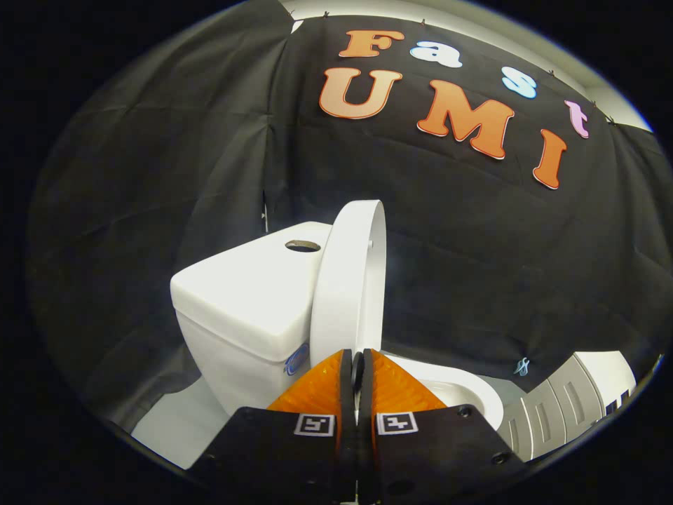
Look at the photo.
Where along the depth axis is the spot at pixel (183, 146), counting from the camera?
0.625 meters.
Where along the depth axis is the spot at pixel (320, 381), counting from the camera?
0.105 meters.
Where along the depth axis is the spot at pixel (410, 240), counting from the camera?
0.983 meters.
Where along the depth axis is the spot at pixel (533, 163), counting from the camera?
0.676 meters.
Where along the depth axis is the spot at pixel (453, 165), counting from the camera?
0.821 meters.
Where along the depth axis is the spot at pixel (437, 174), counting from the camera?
0.858 meters.
